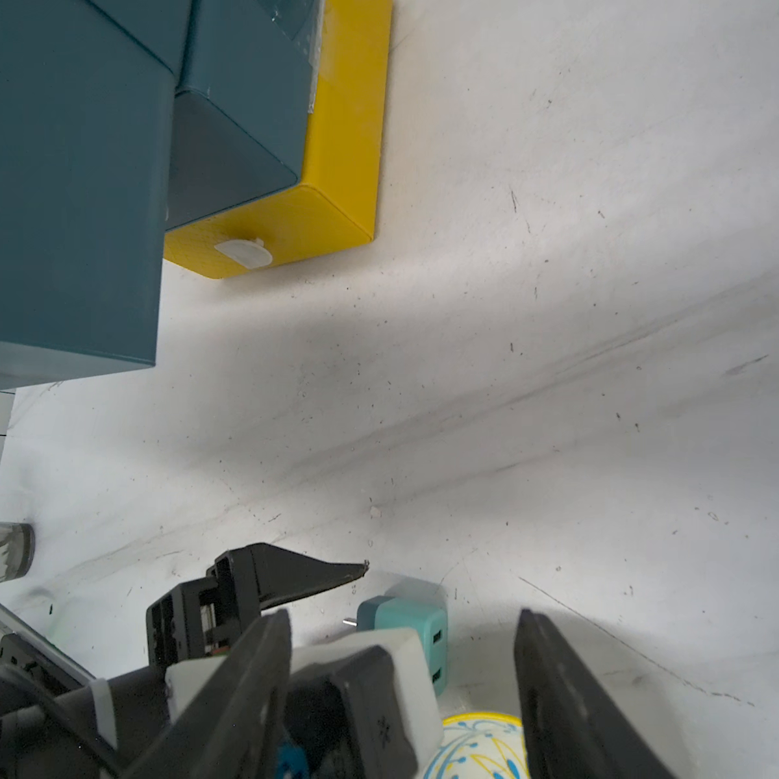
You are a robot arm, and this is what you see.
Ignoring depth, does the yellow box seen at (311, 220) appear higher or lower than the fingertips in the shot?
higher
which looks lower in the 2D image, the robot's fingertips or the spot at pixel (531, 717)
the spot at pixel (531, 717)
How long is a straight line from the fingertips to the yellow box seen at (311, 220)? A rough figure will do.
26 centimetres
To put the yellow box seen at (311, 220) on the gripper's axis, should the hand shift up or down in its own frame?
up
